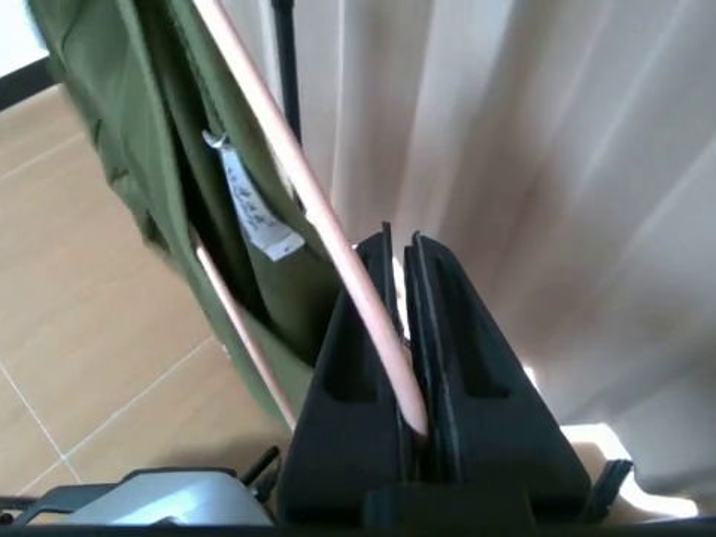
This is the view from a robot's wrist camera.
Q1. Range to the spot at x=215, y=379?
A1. Approx. 106 cm

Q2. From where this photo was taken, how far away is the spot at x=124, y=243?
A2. Approx. 121 cm

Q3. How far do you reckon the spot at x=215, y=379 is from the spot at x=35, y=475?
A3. Approx. 38 cm

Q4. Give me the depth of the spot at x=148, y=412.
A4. Approx. 103 cm

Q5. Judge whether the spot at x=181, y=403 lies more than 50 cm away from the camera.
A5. Yes

